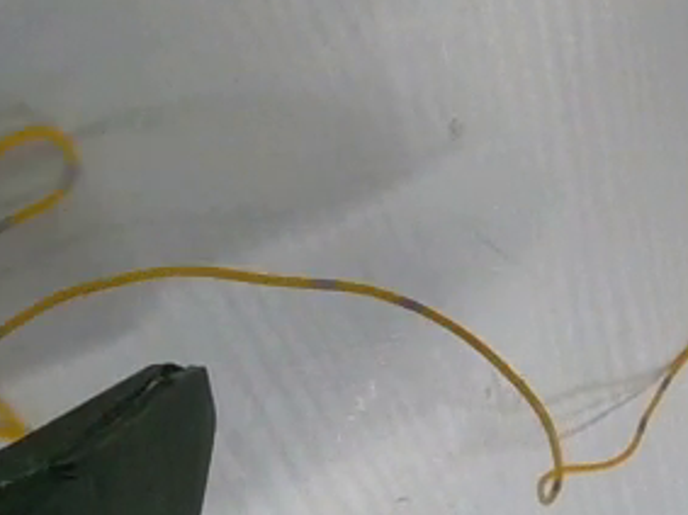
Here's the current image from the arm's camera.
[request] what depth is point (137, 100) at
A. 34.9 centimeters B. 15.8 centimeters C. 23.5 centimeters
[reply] B. 15.8 centimeters
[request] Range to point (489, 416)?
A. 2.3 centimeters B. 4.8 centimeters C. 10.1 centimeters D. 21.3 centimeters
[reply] D. 21.3 centimeters
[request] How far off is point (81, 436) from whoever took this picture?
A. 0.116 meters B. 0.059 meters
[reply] A. 0.116 meters
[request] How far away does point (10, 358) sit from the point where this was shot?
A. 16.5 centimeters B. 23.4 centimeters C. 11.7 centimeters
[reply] A. 16.5 centimeters
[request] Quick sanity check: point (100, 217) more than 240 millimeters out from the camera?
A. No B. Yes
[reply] A. No
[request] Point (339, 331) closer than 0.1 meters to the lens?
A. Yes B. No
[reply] B. No
